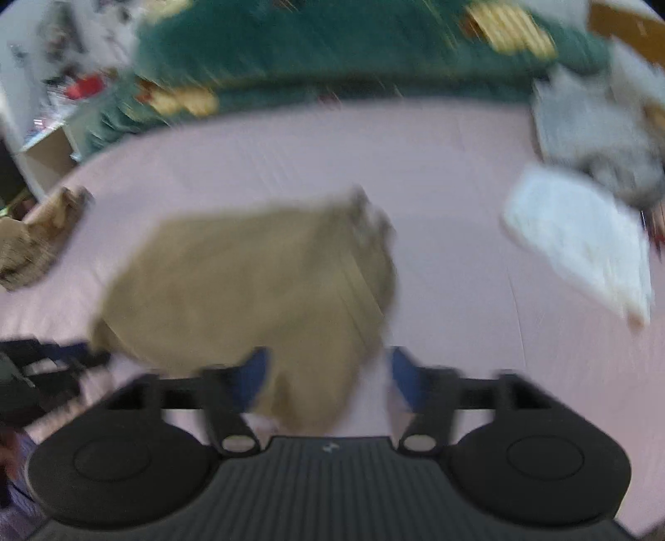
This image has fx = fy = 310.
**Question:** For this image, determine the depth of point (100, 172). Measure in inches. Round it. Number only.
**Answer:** 25

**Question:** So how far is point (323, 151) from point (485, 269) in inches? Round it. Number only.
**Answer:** 13

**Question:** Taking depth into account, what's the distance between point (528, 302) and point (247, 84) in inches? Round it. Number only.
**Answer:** 27

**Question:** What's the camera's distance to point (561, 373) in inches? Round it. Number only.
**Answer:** 8

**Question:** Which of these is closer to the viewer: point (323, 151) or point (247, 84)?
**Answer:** point (323, 151)

